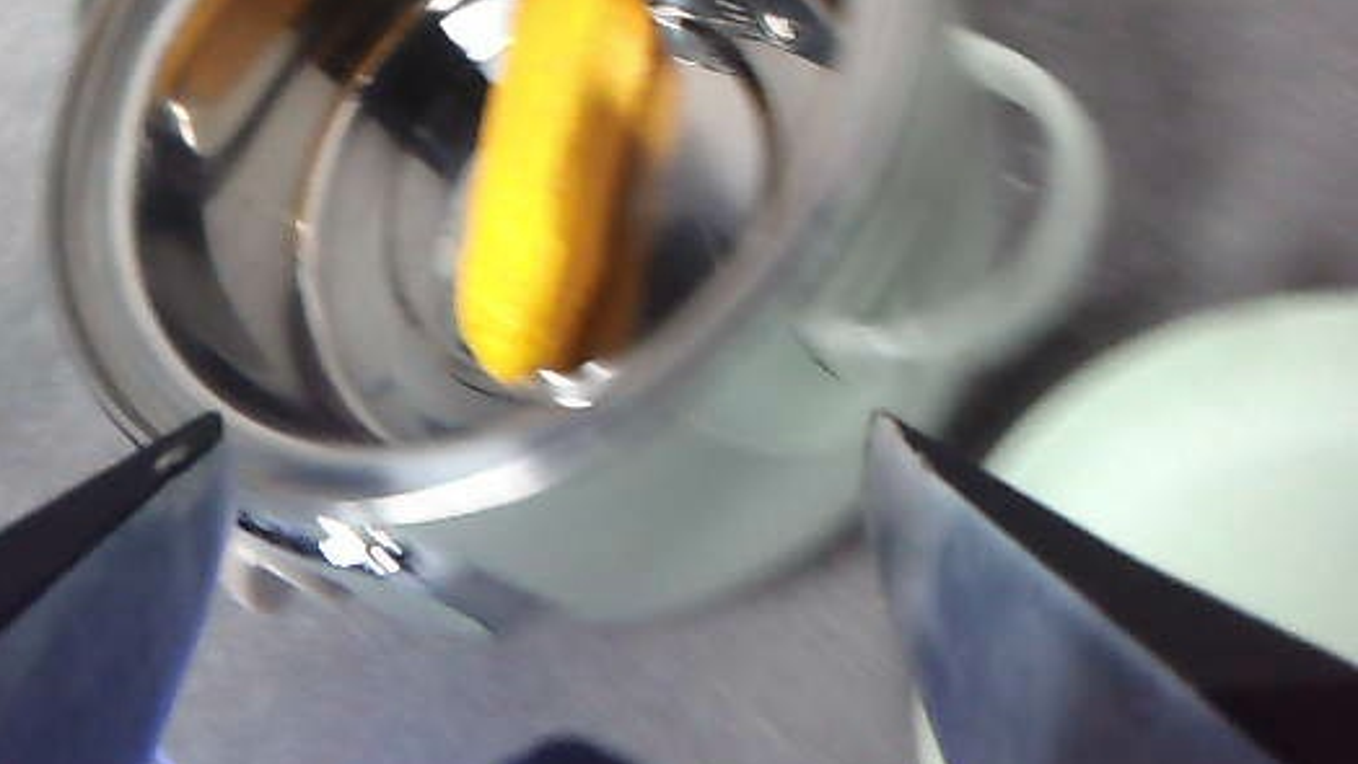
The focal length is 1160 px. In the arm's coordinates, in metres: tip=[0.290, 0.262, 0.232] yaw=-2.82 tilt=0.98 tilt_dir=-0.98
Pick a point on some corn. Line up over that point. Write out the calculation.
Corn: pixel (571, 110)
Going straight down, the gripper lands at: (850, 731)
Offset right in the image ≈ -0.042 m
Offset up in the image ≈ 0.148 m
Image right, in the arm's axes = (cos(yaw), sin(yaw)) = (cos(-2.82), sin(-2.82)) = (-0.949, -0.316)
Image up, in the arm's axes = (-sin(yaw), cos(yaw)) = (0.316, -0.949)
Move = offset right × image right + offset up × image up = -0.042 × (-0.949, -0.316) + 0.148 × (0.316, -0.949) = (0.087, -0.127) m
Target = tip + move = (0.290, 0.262) + (0.087, -0.127) = (0.377, 0.135) m
Length of the move = √(0.087² + (-0.127)²) = 0.154 m
Lined up already (within 0.02 m)? 0.154 ≥ 0.02, so no
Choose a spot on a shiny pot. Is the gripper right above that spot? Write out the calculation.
Shiny pot: pixel (301, 19)
Going straight down, the gripper lands at: (850, 731)
Offset right in the image ≈ -0.133 m
Offset up in the image ≈ 0.205 m
Image right, in the arm's axes = (cos(yaw), sin(yaw)) = (cos(-2.82), sin(-2.82)) = (-0.949, -0.316)
Image up, in the arm's axes = (-sin(yaw), cos(yaw)) = (0.316, -0.949)
Move = offset right × image right + offset up × image up = -0.133 × (-0.949, -0.316) + 0.205 × (0.316, -0.949) = (0.191, -0.153) m
Target = tip + move = (0.290, 0.262) + (0.191, -0.153) = (0.481, 0.109) m
Length of the move = √(0.191² + (-0.153)²) = 0.245 m
Lined up (within 0.02 m)? 0.245 ≥ 0.02, so no
